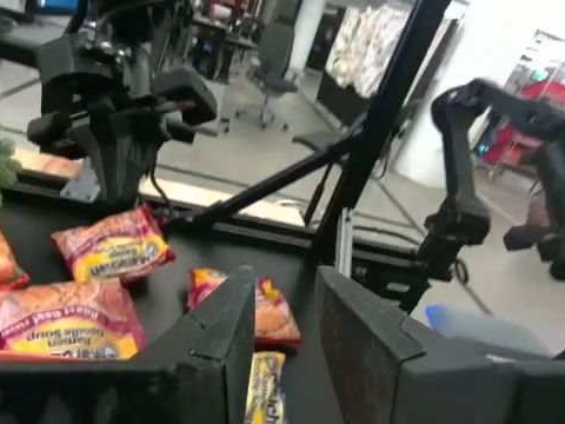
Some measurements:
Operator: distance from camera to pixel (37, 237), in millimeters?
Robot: Close to 486 millimeters.
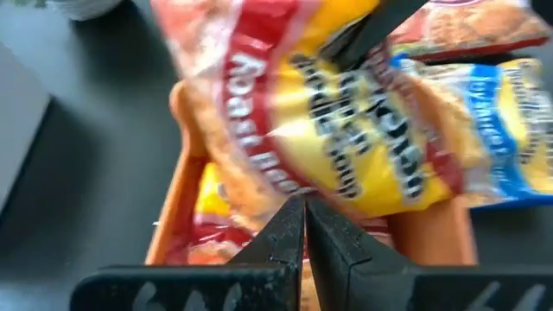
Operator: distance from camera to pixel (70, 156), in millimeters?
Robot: Close to 241 millimeters.
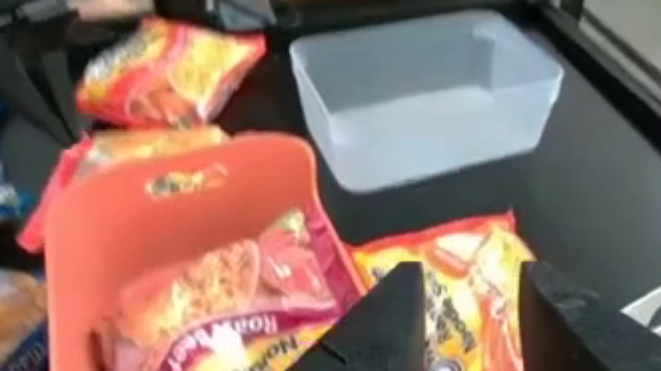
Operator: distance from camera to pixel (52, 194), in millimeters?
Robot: Close to 460 millimeters.
